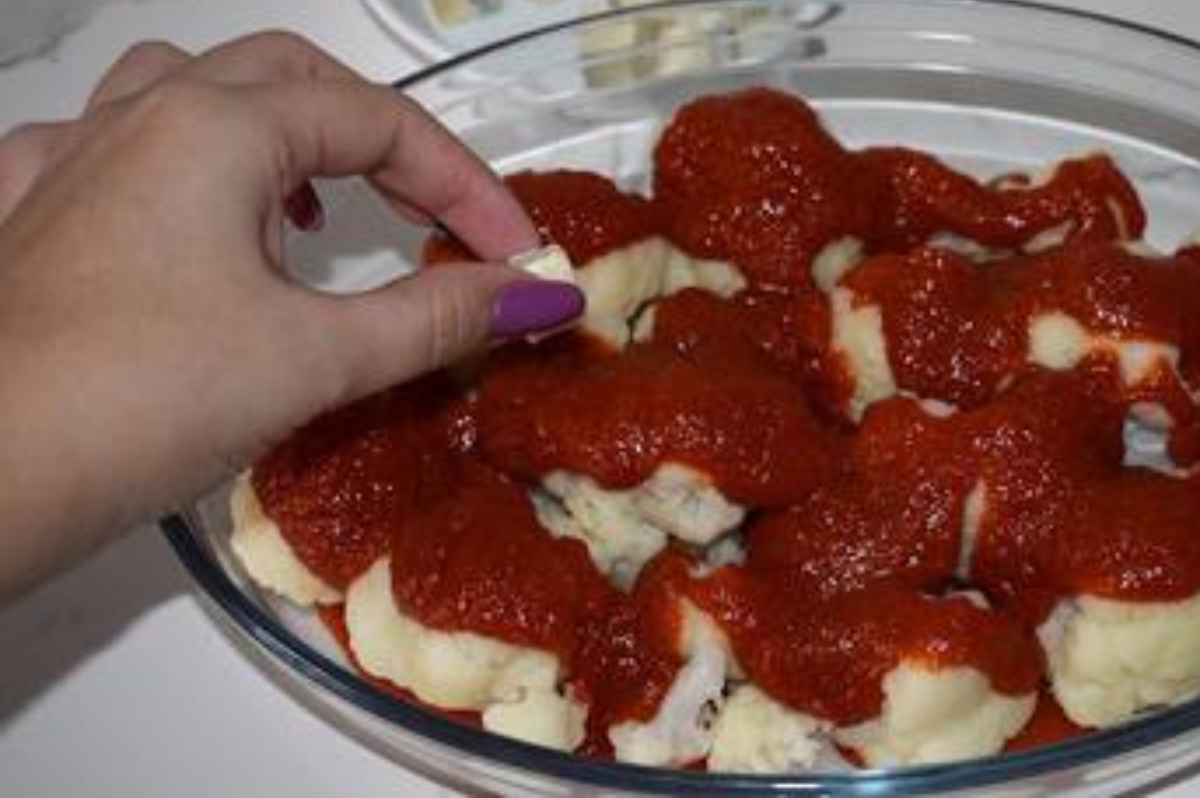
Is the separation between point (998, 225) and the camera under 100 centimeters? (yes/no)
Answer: Yes
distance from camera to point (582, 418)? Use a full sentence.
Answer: Point (582, 418) lies at roughly 57.4 centimeters from the camera.
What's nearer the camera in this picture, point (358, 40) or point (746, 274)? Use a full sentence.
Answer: Between point (358, 40) and point (746, 274), the lens is nearest to point (746, 274).
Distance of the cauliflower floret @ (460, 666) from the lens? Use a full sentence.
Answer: The cauliflower floret @ (460, 666) lies at roughly 55.3 centimeters from the camera.
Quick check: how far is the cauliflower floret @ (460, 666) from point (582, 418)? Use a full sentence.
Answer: In the real scene, the cauliflower floret @ (460, 666) and point (582, 418) are separated by 5.9 centimeters, point to point.
